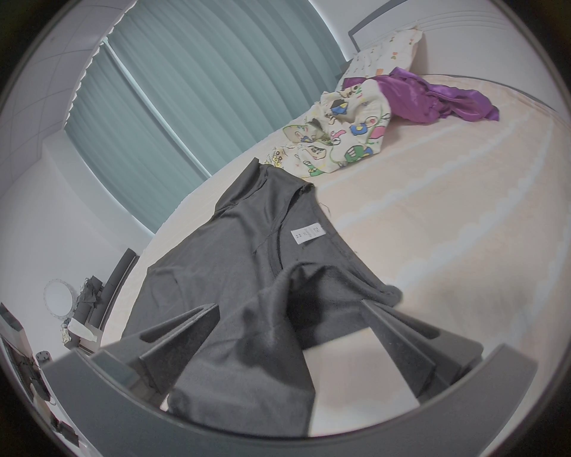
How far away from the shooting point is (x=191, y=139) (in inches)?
51.25

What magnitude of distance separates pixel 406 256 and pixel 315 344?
0.092 meters

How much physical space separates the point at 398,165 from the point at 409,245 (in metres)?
0.118

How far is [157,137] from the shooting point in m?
1.195

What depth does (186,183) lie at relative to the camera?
1608 mm

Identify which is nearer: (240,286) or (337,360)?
(337,360)

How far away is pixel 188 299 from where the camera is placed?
0.645 ft

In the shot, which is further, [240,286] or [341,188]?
[341,188]

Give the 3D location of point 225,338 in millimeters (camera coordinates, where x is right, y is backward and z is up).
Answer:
(-57, -123, -104)

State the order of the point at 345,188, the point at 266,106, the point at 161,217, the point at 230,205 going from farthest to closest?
the point at 161,217 → the point at 266,106 → the point at 230,205 → the point at 345,188

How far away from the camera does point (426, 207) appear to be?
10.7 cm

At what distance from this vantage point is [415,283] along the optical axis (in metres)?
0.081

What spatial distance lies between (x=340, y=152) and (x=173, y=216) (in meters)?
1.245

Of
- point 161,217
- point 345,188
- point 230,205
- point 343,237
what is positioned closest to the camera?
point 343,237

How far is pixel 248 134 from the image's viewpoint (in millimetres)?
1346

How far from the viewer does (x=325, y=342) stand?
88 mm

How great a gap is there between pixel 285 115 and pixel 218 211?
4.531 ft

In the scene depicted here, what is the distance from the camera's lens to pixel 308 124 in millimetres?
253

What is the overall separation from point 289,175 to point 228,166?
90.1 centimetres

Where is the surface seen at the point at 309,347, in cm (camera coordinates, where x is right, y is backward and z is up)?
(1.7, -9.1, -8.3)

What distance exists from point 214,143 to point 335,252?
5.576 feet

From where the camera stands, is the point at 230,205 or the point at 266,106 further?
the point at 266,106

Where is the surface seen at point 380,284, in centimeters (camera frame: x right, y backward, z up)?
(6.7, -9.4, -3.9)
